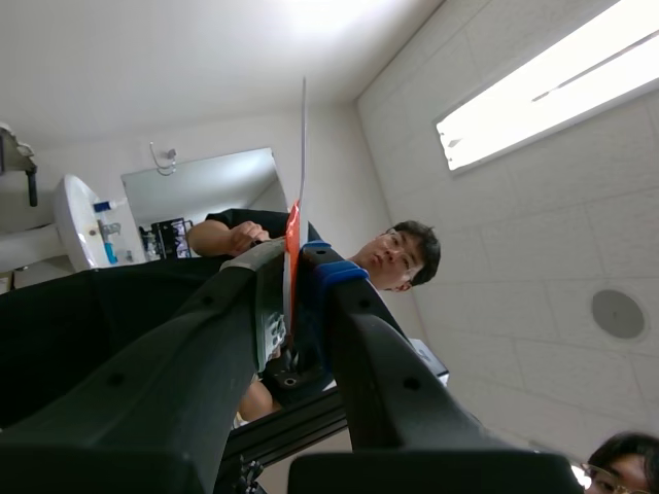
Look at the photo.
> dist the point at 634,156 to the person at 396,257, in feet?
Looks like 2.9 ft.
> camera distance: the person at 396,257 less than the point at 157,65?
Yes.
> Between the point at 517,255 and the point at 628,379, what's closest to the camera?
Looks like the point at 628,379.
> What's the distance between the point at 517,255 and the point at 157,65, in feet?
Around 5.9 ft.
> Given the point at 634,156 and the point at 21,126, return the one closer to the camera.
I'd say the point at 634,156.
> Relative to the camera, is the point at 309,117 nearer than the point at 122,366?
No.
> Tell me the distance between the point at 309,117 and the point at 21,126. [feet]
approx 5.1 ft
